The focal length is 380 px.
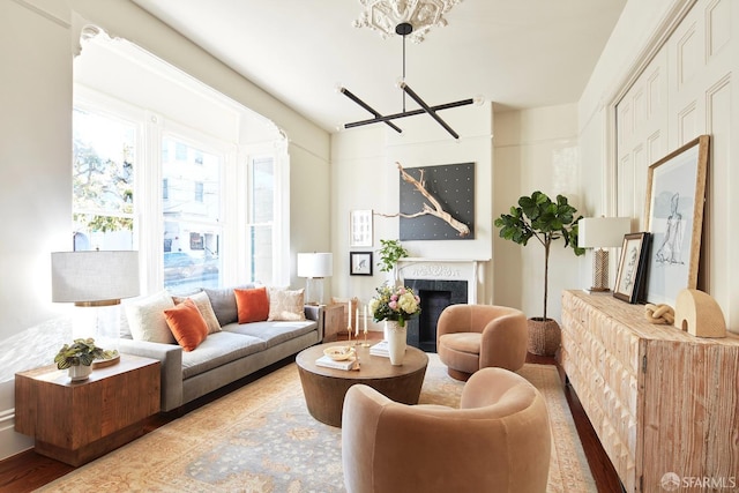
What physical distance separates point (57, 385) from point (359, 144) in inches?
192

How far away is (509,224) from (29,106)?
14.9 ft

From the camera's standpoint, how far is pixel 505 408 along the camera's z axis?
138 centimetres

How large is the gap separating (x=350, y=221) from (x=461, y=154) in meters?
2.01

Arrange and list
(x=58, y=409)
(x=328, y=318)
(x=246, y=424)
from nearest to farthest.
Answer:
1. (x=58, y=409)
2. (x=246, y=424)
3. (x=328, y=318)

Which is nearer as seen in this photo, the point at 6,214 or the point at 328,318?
the point at 6,214

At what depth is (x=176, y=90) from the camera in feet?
14.0

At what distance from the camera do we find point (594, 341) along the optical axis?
2.28 m

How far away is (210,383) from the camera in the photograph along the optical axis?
120 inches

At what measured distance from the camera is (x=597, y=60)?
3.86 m

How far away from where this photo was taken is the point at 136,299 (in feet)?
12.1

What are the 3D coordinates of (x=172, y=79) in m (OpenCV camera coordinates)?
(-1.93, -1.64, 3.69)

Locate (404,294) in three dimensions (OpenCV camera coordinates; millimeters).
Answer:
(263, 363, 2818)

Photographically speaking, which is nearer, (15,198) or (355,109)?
(15,198)

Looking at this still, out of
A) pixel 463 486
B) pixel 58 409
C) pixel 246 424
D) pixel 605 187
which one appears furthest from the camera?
pixel 605 187

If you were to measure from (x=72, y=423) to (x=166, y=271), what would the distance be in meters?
2.36

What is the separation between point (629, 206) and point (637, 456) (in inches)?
87.5

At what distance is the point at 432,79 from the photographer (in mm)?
4312

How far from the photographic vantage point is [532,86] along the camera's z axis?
4.48 meters

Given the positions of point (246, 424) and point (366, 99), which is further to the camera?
point (366, 99)

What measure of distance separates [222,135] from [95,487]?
13.9 feet

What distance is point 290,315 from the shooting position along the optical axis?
14.4 feet

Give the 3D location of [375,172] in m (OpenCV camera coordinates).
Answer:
(0.10, -1.16, 5.94)
